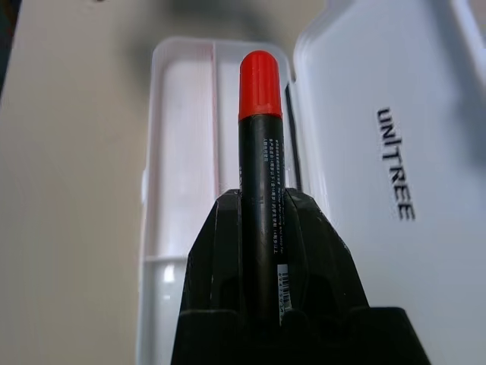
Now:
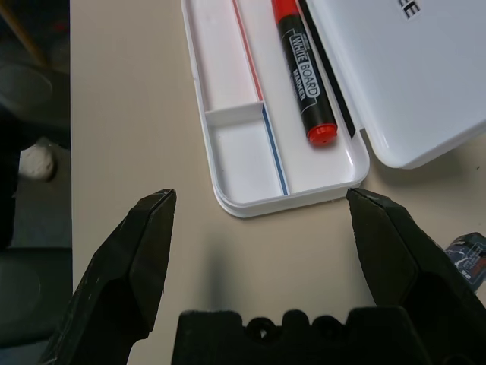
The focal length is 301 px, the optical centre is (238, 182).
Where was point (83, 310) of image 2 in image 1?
on the gripper
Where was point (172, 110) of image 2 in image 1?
[111, 232]
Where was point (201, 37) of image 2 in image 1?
[166, 139]
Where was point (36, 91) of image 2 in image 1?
out of view
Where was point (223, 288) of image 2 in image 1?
out of view
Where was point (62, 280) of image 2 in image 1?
out of view
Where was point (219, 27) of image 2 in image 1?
[190, 129]
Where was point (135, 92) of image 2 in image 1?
[70, 197]
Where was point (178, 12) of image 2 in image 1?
[147, 94]
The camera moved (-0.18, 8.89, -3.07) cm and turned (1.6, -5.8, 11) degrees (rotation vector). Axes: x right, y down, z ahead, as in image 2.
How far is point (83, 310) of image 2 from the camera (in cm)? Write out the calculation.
Same point in image 1: it moves with the camera, so can't triangulate
Depth by eye ≈ 6.6 cm
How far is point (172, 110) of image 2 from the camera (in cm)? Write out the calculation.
Same point in image 1: (111, 232)
Lens distortion: small
Without the rotation = (111, 232) rotated by (-1.6, 5.8, -11) degrees = (157, 259)
Disparity in y = 259 - 110 = 149 px
Pixels from centre = 259 - 182 = 77 px
Depth = (focal length · move down - pixels from centre · move ahead) / disparity = (301 · 8.89 - 77 · (-3.07)) / 149 = (2675.89 - (-236.39)) / 149 = 2912.28 / 149 = 19.5 cm
